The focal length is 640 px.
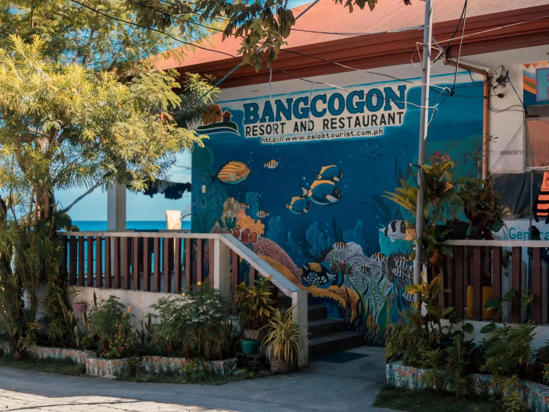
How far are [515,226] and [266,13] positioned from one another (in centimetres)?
505

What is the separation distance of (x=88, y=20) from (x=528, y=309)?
805cm

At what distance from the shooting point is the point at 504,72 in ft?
30.4

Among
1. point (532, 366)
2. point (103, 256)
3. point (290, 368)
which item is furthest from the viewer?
point (103, 256)

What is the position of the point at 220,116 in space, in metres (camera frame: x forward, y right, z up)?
(12.15, -1.03, 1.70)

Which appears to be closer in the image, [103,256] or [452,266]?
[452,266]

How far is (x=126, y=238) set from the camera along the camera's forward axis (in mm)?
9930

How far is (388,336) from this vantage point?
8935mm

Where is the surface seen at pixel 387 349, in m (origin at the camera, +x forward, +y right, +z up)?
(7.38, 1.30, -1.65)

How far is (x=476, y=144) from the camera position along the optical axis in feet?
30.7

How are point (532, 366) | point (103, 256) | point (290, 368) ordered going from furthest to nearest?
point (103, 256) → point (290, 368) → point (532, 366)

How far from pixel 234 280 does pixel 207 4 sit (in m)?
3.73

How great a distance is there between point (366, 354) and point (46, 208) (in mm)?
5485

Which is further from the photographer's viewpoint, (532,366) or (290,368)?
(290,368)

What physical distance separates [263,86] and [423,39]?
4.20 metres

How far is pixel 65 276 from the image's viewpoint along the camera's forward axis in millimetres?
10645

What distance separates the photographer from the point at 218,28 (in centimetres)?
1182

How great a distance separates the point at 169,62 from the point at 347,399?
775 centimetres

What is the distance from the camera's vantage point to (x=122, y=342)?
8.83 meters

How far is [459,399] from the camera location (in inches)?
260

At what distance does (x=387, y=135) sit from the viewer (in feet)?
33.4

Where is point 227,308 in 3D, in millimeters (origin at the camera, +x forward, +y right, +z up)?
(8396, -617, -1344)

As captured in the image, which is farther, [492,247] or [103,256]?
[103,256]
